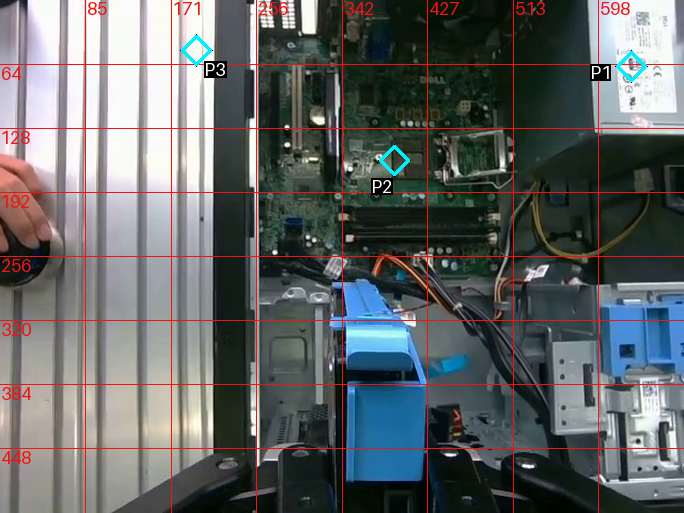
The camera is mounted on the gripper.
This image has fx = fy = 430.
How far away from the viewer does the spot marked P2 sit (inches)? The spot marked P2 sits about 16.7 inches away.
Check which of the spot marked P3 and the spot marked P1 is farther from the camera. That's the spot marked P3.
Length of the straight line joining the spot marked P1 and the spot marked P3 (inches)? ~15.5 inches
